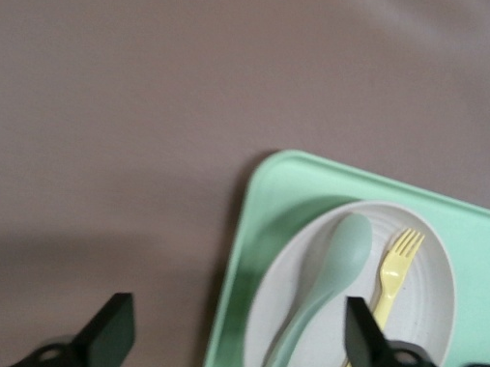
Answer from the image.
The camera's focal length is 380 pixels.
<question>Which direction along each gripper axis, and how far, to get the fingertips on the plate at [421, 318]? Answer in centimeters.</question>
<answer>It's 15 centimeters right, 7 centimeters down and 15 centimeters forward.</answer>
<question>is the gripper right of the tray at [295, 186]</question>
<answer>no</answer>
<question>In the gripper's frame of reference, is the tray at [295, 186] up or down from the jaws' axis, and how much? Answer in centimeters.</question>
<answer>For the arm to point straight at the tray at [295, 186], its up/down shift in the gripper's frame is 4 centimeters up.</answer>
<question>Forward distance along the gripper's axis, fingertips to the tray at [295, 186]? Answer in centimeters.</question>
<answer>It's 12 centimeters.</answer>
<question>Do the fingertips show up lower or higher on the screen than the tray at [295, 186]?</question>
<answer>The fingertips are lower in the picture.</answer>
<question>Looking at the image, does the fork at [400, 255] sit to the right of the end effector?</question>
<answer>yes</answer>
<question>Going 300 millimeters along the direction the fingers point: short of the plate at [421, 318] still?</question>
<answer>no</answer>
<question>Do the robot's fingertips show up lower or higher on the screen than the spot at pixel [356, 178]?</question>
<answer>The robot's fingertips are lower in the photo.</answer>
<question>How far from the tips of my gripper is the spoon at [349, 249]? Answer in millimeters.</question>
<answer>122 millimeters, roughly.</answer>
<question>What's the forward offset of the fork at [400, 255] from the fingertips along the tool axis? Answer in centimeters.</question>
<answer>14 centimeters.</answer>
